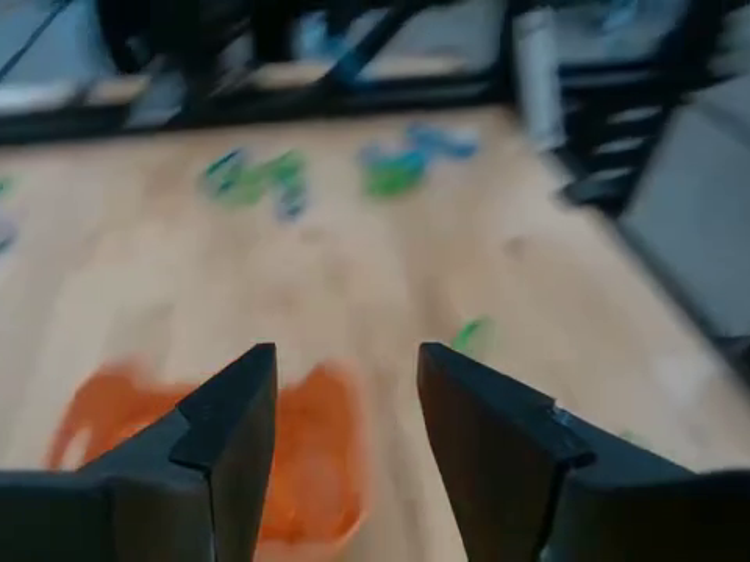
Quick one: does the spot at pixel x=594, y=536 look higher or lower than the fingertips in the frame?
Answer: Lower
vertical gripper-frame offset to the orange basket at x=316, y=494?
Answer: Down 5.7 inches
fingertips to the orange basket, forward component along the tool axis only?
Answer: Around 4.9 inches
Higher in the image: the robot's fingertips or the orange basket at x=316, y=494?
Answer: The robot's fingertips
